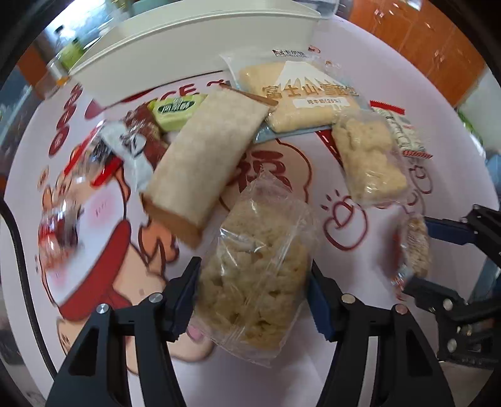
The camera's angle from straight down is 20°.
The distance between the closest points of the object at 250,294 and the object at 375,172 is 5 cm.
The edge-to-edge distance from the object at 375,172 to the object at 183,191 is 6 cm.
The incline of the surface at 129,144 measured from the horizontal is 12°.
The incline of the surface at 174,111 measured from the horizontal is 1°.
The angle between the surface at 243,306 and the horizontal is 3°.
